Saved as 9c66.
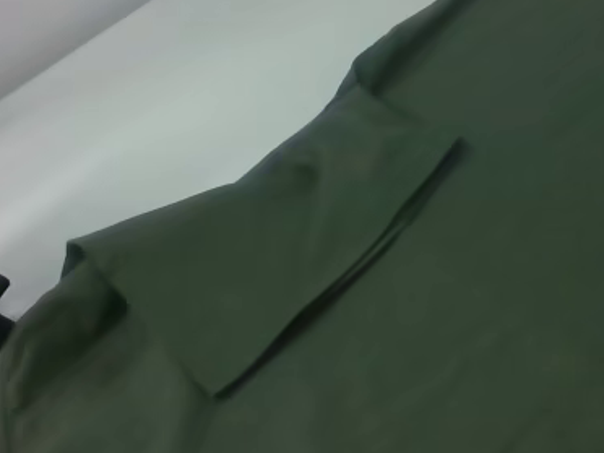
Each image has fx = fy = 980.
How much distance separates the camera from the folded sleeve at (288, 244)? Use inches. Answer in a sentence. The camera depth at the folded sleeve at (288, 244) is 19.9 inches.
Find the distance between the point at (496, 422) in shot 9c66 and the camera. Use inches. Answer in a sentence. Seen from the camera, the point at (496, 422) in shot 9c66 lies at a depth of 14.6 inches.
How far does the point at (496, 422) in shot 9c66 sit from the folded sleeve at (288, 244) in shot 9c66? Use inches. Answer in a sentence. The 3D distance between the folded sleeve at (288, 244) in shot 9c66 and the point at (496, 422) in shot 9c66 comes to 6.7 inches.
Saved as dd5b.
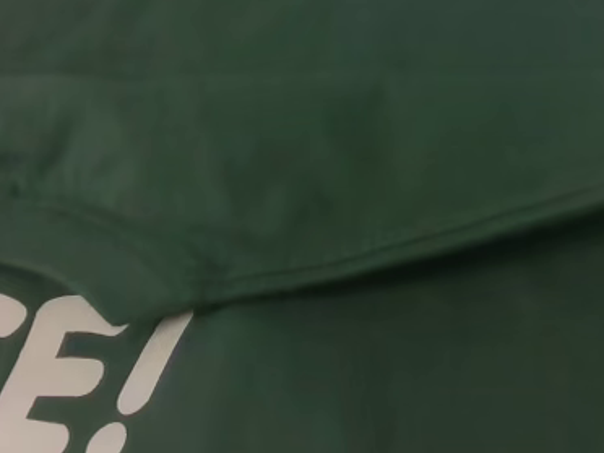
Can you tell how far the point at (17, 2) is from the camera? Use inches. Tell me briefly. The point at (17, 2) sits 16.3 inches from the camera.
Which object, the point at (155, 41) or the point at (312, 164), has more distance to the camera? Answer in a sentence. Of the point at (155, 41) and the point at (312, 164), the more distant from the viewpoint is the point at (155, 41).
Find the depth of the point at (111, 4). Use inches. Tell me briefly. The point at (111, 4) sits 15.4 inches from the camera.
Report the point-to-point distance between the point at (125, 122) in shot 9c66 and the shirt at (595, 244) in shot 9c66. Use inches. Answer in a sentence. Measured point to point, the point at (125, 122) in shot 9c66 and the shirt at (595, 244) in shot 9c66 are 15.7 inches apart.
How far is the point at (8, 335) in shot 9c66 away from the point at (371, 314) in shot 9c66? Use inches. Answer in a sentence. A straight line from the point at (8, 335) in shot 9c66 to the point at (371, 314) in shot 9c66 would be 8.4 inches long.
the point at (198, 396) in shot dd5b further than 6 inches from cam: yes
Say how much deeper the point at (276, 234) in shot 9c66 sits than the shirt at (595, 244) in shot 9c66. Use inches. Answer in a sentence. Behind the shirt at (595, 244) in shot 9c66, at a greater camera distance, sits the point at (276, 234) in shot 9c66, by 3.9 inches.
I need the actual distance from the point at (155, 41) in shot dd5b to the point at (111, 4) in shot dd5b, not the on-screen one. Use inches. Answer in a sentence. The point at (155, 41) in shot dd5b and the point at (111, 4) in shot dd5b sit about 1.4 inches from each other.
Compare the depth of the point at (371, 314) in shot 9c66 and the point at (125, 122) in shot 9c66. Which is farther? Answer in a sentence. Seen from the camera, of the point at (371, 314) in shot 9c66 and the point at (125, 122) in shot 9c66 the further one is the point at (125, 122) in shot 9c66.
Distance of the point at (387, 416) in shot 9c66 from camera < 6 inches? no
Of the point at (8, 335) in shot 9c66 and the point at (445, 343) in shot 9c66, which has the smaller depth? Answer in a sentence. Looking at the point at (8, 335) in shot 9c66 and the point at (445, 343) in shot 9c66, the camera sits closer to the point at (445, 343) in shot 9c66.
